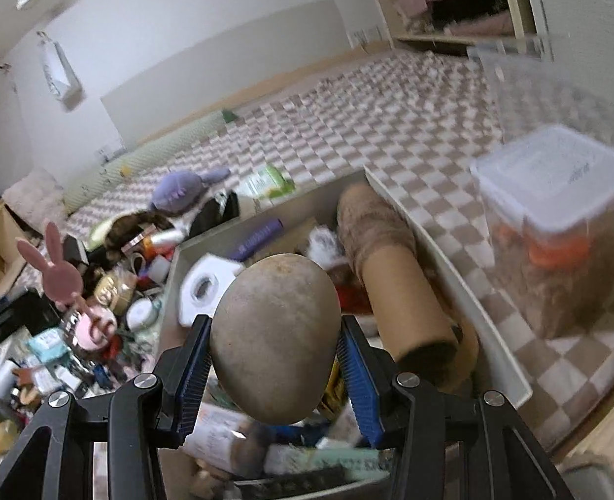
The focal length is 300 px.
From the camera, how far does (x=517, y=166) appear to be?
0.715 ft

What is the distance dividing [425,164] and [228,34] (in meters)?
1.084

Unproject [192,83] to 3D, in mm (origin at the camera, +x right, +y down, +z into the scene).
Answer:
(-489, -737, 1127)

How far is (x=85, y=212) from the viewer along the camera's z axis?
41.79 inches

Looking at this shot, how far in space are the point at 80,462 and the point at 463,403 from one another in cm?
10.6

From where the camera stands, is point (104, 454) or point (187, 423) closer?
point (187, 423)

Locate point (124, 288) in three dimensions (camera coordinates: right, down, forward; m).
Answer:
(-0.310, 0.069, 0.450)

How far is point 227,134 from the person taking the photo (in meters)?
1.063

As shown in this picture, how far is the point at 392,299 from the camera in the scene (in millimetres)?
178

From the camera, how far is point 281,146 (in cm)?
80.1

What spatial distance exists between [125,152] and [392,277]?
1.443m

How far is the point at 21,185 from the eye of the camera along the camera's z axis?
0.886 metres

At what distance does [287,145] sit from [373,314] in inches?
26.41

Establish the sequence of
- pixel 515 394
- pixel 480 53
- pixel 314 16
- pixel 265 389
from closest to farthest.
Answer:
1. pixel 265 389
2. pixel 515 394
3. pixel 480 53
4. pixel 314 16

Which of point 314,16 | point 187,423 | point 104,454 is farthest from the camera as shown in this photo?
point 314,16

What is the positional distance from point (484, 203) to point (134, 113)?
1.399m

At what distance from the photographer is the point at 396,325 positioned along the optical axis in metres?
0.164

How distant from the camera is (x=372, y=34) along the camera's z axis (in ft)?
3.911

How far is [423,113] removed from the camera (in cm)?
66.5

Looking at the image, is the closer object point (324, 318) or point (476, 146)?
point (324, 318)

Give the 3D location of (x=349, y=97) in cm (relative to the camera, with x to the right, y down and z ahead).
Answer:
(15.0, -49.7, 91.0)

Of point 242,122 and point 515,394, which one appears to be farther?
point 242,122

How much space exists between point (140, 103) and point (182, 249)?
1.142 metres
